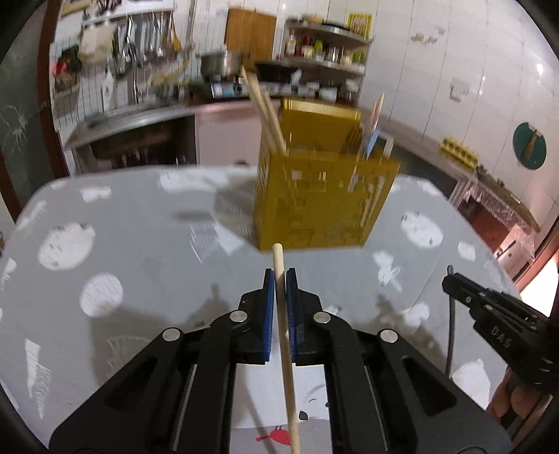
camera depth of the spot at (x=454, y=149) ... 0.989 m
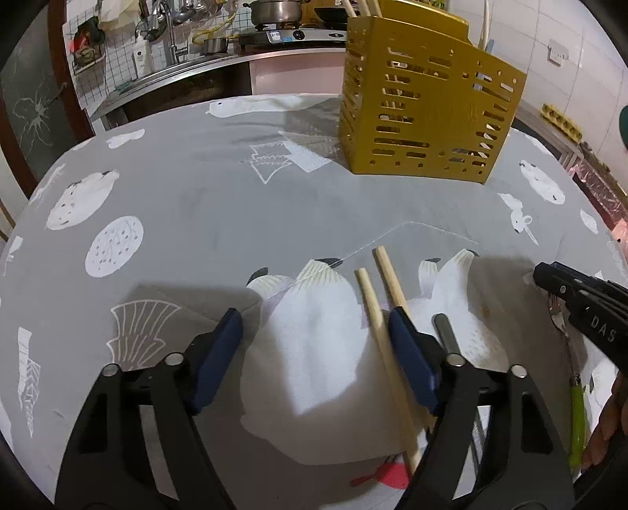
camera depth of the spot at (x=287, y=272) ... 0.133 m
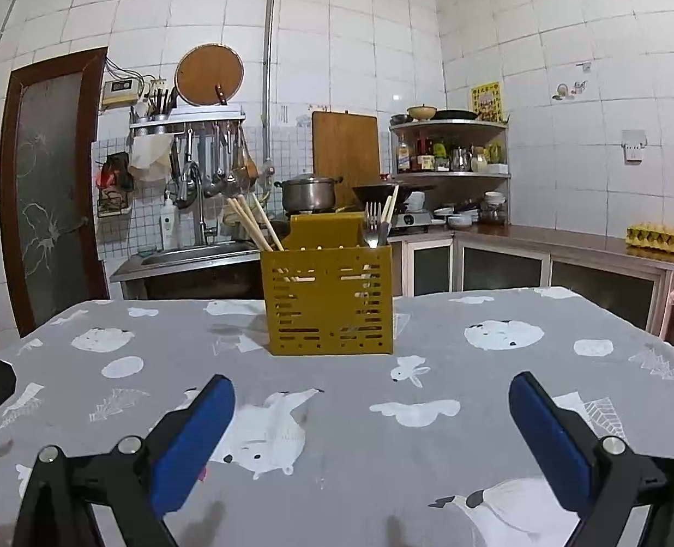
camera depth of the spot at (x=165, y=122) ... 1.341 m
